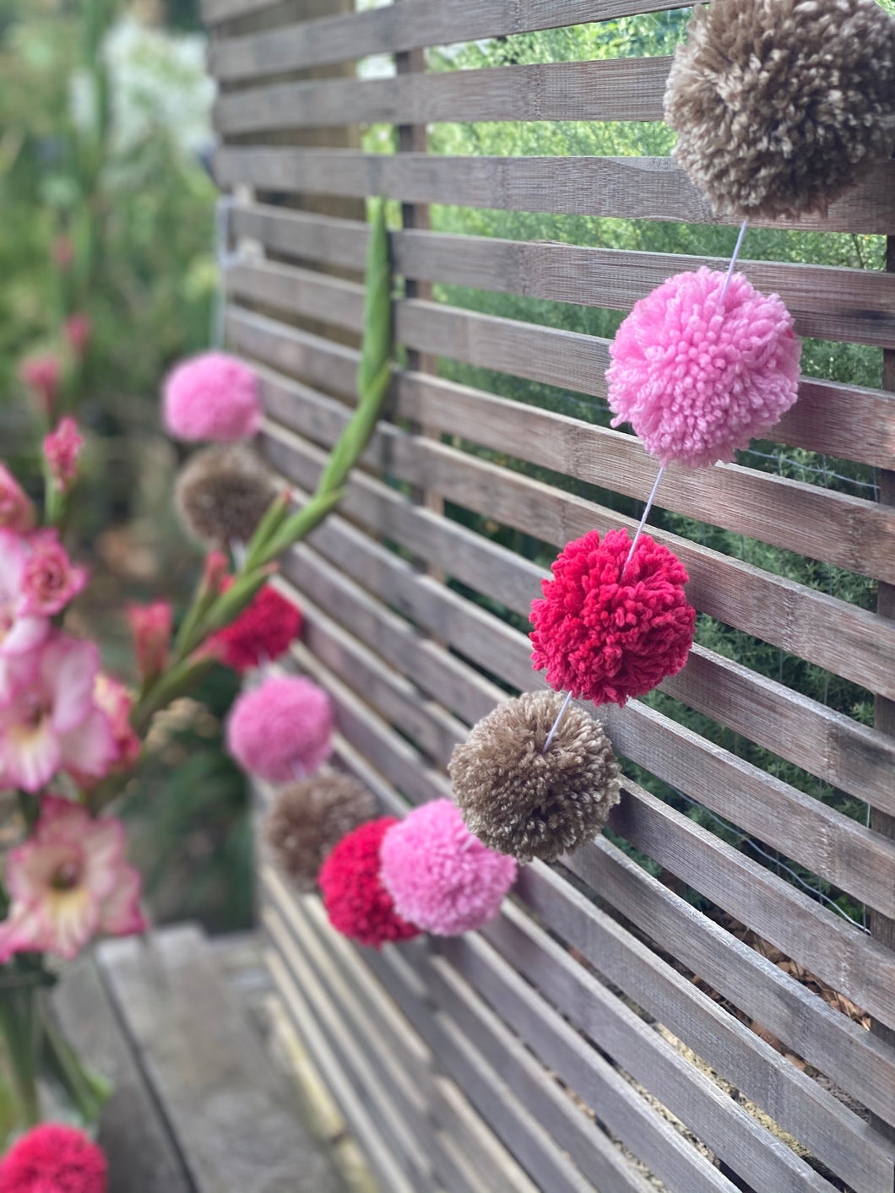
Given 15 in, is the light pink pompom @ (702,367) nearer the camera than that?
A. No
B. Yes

A.

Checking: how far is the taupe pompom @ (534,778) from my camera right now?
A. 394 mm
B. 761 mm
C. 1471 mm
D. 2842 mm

B.

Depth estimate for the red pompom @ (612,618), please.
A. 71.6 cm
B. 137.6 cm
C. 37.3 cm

A.

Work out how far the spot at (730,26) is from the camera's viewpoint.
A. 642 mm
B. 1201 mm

A.

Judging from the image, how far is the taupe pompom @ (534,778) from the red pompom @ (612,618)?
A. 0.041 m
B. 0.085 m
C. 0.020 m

B.

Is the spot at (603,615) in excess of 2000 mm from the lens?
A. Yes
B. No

B.

